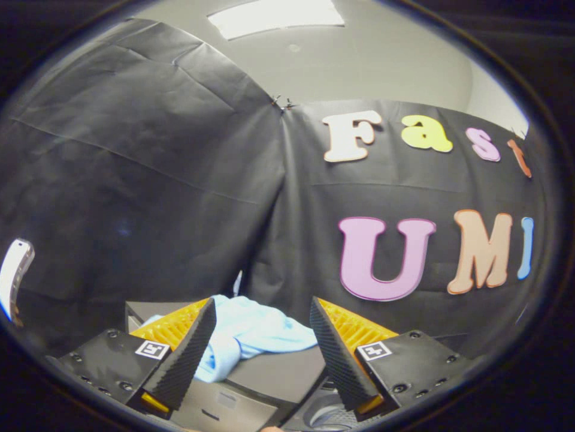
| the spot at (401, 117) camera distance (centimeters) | 65 |
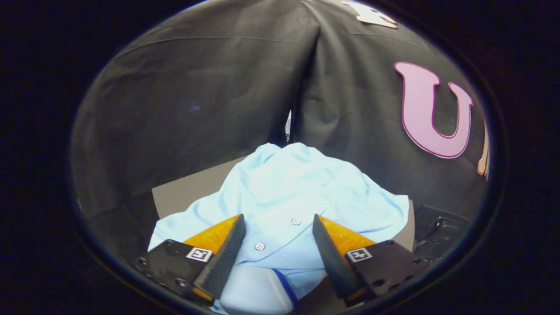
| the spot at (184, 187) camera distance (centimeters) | 20 |
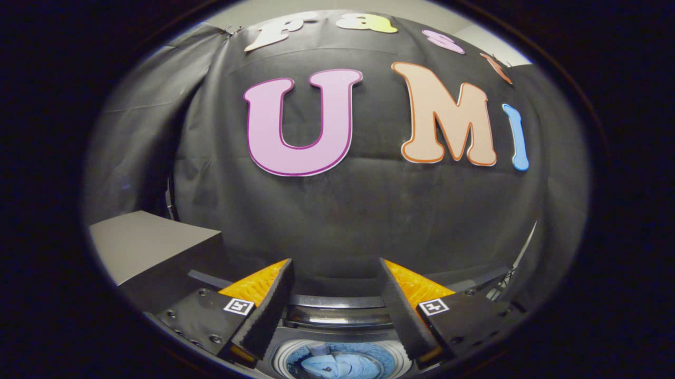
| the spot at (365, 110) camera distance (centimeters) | 32 |
